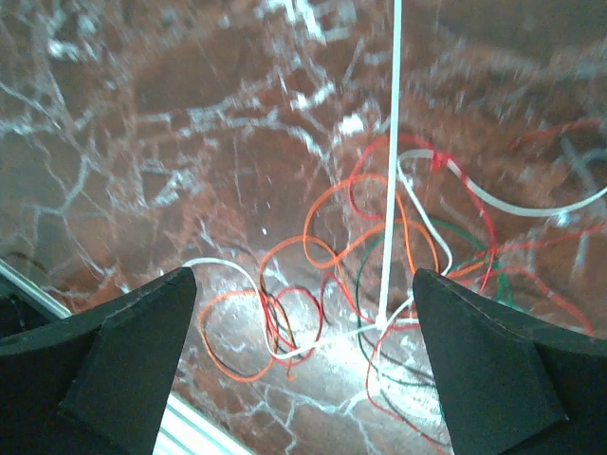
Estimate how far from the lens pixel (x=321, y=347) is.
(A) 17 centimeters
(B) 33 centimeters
B
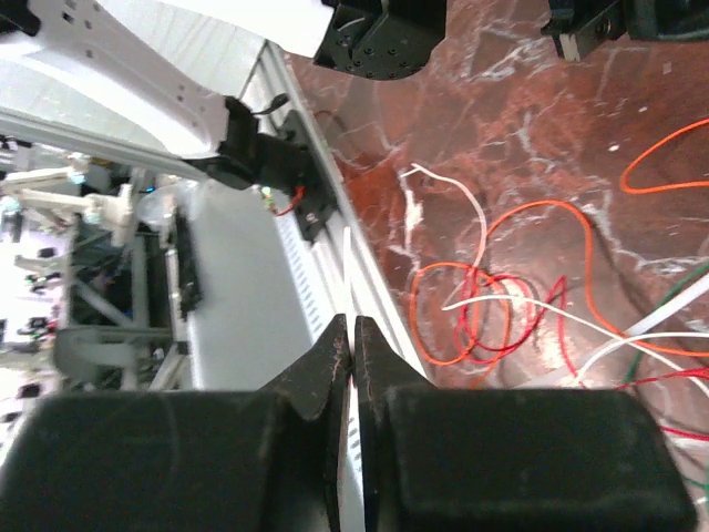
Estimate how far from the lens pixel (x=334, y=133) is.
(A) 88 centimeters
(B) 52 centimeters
B
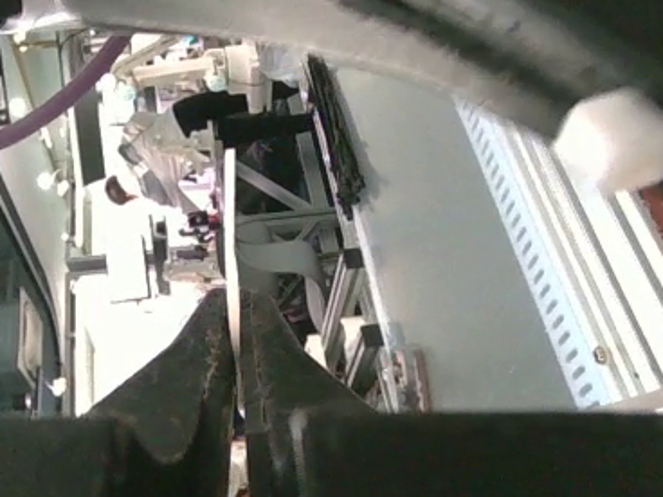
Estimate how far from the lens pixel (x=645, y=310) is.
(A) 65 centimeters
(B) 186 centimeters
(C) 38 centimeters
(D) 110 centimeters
C
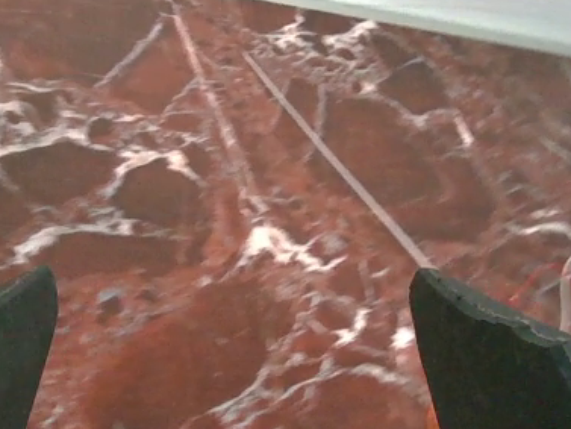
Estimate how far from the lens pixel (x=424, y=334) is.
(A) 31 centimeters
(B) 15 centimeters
B
